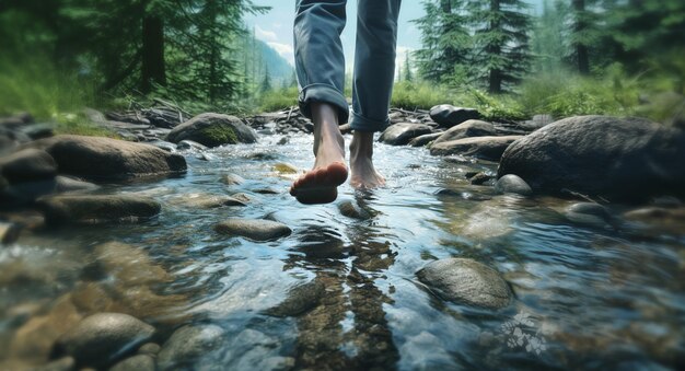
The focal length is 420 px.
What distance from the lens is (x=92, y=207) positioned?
1629 mm

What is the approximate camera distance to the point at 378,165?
13.2ft

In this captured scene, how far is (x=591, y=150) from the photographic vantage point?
2.63 meters

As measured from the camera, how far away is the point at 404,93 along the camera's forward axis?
45.9ft

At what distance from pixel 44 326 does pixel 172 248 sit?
0.56 metres

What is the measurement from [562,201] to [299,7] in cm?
184

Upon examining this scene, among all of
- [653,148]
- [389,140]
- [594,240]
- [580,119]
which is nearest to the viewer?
[594,240]

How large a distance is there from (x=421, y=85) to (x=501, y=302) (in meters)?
14.9

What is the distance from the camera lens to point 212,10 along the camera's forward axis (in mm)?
8617

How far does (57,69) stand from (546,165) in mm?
2740

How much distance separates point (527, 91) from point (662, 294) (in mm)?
7455

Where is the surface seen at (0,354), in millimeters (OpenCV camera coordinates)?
(-615, 303, 749)

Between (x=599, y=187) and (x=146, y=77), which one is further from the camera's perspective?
(x=146, y=77)

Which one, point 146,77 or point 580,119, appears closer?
point 580,119

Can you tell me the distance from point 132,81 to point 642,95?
6.99 metres

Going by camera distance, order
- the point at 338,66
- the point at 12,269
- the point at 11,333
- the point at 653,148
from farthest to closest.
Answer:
the point at 653,148 > the point at 338,66 > the point at 12,269 > the point at 11,333

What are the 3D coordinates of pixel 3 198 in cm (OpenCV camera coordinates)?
(-87, 3, 106)

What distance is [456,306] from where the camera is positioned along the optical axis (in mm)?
1077

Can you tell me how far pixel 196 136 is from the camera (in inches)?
219

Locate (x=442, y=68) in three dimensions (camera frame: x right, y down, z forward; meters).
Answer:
(4.87, -5.70, 20.27)

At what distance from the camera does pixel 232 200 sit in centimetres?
212

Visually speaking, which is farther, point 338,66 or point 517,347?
point 338,66

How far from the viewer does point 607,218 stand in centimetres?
196
